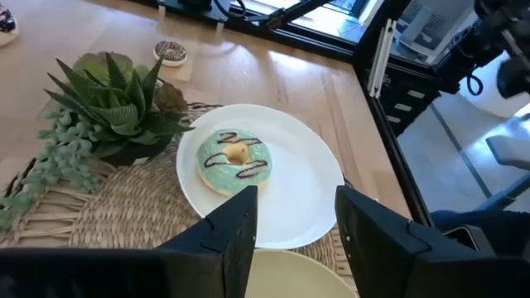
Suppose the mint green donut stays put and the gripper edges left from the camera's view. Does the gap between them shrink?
Yes.
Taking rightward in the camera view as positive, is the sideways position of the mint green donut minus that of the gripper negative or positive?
Negative.
